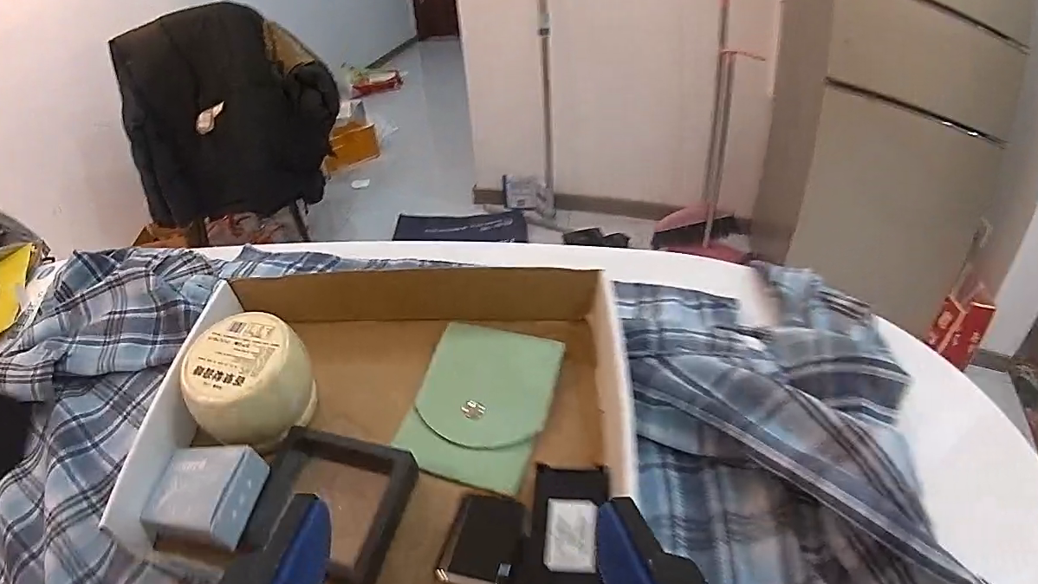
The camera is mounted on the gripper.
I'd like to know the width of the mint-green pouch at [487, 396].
0.071 metres.
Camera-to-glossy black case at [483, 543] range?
0.204 metres.
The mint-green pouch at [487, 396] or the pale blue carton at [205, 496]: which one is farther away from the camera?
The mint-green pouch.
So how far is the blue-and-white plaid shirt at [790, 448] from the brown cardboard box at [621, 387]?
0.087 metres.
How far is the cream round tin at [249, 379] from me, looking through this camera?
0.252 metres.
